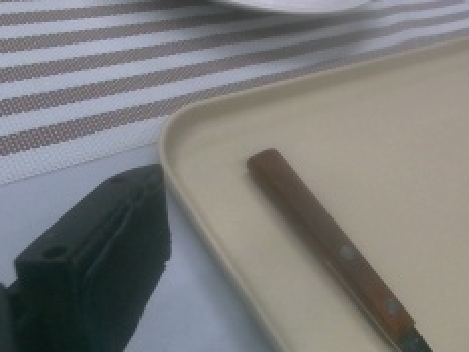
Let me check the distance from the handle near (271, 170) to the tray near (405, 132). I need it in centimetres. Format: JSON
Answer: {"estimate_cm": 10}
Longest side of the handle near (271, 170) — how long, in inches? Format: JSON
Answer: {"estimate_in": 4}
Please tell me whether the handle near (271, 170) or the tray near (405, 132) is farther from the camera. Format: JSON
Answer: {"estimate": "tray"}
